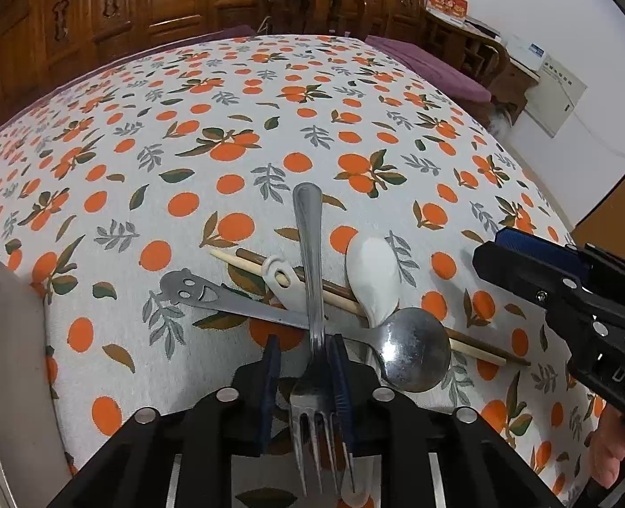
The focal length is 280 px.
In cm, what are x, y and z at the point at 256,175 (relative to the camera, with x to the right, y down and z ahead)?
(-3.9, -5.5, 18.5)

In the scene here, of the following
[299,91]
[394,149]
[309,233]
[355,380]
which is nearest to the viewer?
[355,380]

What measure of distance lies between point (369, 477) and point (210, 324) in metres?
0.111

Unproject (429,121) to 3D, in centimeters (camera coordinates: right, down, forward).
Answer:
(13.9, -15.9, 27.8)

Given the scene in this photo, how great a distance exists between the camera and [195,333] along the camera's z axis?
0.124 metres

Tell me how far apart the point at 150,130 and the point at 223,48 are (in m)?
0.272

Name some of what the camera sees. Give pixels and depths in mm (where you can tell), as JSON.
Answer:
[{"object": "grey tray", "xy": [17, 328]}, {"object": "metal spoon", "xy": [413, 350], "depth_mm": 127}, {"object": "metal fork", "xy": [312, 257], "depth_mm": 151}, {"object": "white ceramic spoon", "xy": [373, 279], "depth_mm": 140}]

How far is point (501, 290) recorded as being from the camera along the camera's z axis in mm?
166

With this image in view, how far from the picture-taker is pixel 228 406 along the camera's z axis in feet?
0.221

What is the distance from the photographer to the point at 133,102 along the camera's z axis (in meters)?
0.237

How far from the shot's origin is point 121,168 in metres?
0.177

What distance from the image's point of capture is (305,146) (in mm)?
209

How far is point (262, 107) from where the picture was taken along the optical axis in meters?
0.238

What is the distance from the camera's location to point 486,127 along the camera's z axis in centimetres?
93.1

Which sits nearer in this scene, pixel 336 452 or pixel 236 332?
pixel 336 452

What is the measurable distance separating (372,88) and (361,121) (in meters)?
0.105

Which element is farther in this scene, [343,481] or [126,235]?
[126,235]

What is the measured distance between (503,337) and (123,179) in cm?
30.0
